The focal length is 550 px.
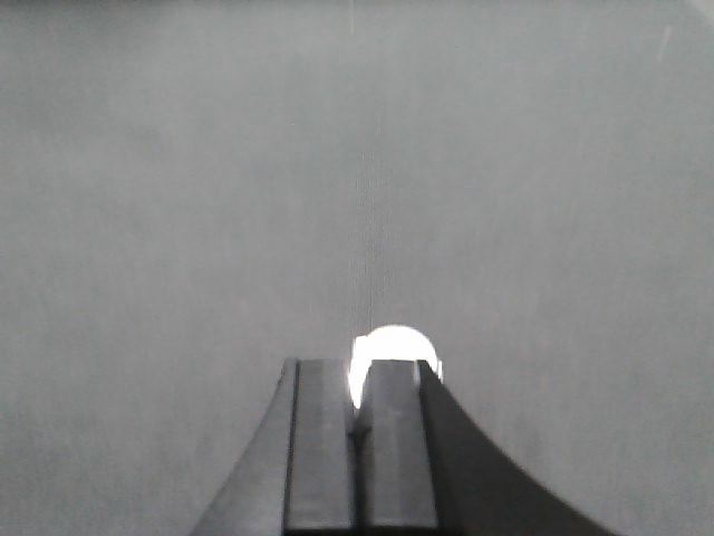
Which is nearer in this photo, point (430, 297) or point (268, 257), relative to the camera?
point (430, 297)

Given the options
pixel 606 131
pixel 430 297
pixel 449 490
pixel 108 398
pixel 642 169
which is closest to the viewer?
pixel 449 490

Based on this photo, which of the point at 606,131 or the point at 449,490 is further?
the point at 606,131

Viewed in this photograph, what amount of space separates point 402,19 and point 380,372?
70.0 cm

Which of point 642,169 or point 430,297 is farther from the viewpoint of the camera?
point 642,169

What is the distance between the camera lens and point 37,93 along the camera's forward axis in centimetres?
62.6

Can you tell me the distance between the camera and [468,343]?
39.2cm

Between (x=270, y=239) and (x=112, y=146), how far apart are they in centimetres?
21.7

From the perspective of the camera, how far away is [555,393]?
14.41 inches

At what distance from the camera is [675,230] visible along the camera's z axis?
0.464 meters

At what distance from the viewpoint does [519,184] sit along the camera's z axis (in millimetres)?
505

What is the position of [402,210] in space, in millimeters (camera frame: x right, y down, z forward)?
(40, -35, 484)

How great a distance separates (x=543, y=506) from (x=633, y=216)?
459mm

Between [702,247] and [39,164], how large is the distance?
1.968ft

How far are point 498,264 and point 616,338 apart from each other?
10.0 cm

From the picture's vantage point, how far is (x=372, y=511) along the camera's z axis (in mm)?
81

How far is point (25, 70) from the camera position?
25.92 inches

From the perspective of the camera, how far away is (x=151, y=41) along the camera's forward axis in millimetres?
698

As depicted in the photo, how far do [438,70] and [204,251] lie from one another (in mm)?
356

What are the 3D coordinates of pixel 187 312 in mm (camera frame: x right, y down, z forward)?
(-126, 46, 415)

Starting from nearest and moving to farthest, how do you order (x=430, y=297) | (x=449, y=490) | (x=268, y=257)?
(x=449, y=490) → (x=430, y=297) → (x=268, y=257)

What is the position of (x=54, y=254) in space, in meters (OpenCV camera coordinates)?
(-0.250, 0.003, 0.460)

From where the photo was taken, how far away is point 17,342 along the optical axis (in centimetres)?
40.2
